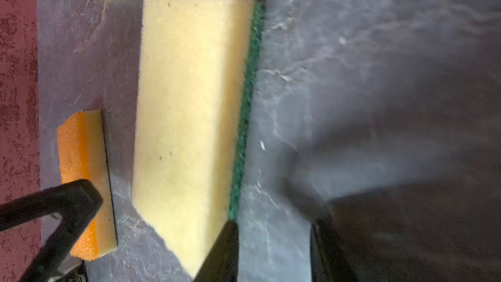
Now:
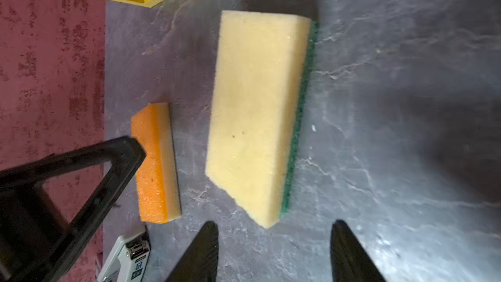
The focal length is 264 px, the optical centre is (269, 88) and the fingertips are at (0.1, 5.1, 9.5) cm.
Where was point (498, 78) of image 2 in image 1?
out of view
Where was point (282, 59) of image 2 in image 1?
[214, 54]
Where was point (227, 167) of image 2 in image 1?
[154, 198]
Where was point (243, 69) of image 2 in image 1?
[169, 68]
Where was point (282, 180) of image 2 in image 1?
[222, 216]
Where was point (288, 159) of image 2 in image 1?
[230, 187]
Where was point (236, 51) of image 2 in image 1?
[161, 44]
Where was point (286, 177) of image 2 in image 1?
[228, 211]
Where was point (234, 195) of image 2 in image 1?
[163, 235]
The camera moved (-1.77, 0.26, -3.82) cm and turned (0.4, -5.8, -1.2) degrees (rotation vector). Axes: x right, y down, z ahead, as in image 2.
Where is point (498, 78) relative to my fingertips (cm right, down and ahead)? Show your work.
Match in image 1: out of view, so can't triangulate
Depth by eye ≈ 9.5 cm
Right of the camera = (x - centre x) * depth / focal length = (498 - 269) * 9.5 / 264 = 8.2 cm
Down from the camera = (y - centre y) * depth / focal length = (78 - 88) * 9.5 / 264 = -0.4 cm
From the fingertips = (right, down, depth) - fingertips = (8.2, -0.4, 9.5) - (0.1, 5.1, 9.5) = (8.1, -5.5, 0.0) cm
Between the fingers? no
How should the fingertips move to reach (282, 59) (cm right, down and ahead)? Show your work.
Match in image 1: (214, 54)
Lens distortion: small
Without the rotation = (214, 54) rotated by (-0.4, 5.8, 1.2) degrees = (242, 56)
Disparity in x = 242 - 282 = -40 px
Pixels from centre = 242 - 269 = -27 px
Depth = (focal length * move right - pixels from centre * move ahead) / disparity = (264 * (-1.77) - (-27) * (-3.82)) / (-40) = (-467.28 - 103.14) / (-40) = -570.42 / (-40) = 14.3 cm
Right of the camera ≈ 0.7 cm
Down from the camera ≈ -1.4 cm
From the fingertips = (right, down, depth) - fingertips = (0.7, -1.4, 14.3) - (0.1, 5.1, 9.5) = (0.6, -6.5, 4.8) cm
Between the fingers? no
